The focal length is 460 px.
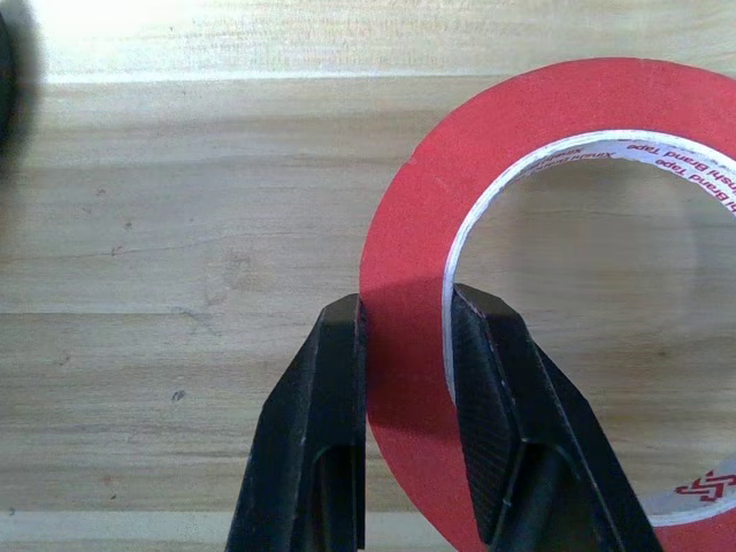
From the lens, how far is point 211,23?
15.3 centimetres

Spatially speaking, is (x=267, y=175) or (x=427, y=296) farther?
(x=267, y=175)

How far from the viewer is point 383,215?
0.317 ft

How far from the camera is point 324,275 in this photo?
142mm

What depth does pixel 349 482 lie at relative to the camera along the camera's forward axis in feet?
0.197

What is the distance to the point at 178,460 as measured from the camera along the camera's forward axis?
0.447 feet

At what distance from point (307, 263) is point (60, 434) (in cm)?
9.3

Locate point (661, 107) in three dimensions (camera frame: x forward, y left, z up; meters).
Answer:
(0.097, -0.065, 0.036)

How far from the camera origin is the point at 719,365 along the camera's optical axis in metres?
0.130

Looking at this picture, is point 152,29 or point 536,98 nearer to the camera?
point 536,98

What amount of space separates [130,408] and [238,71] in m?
0.114

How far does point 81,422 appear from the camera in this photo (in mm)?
138

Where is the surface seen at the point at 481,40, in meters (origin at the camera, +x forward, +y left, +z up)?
(0.148, -0.039, 0.077)

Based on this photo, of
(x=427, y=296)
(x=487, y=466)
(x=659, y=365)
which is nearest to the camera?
(x=487, y=466)

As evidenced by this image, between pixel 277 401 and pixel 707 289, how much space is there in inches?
5.16

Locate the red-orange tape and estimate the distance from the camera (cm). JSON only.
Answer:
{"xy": [551, 105], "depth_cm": 9.7}

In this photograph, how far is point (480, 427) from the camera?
7.2cm

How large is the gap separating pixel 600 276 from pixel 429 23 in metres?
0.098
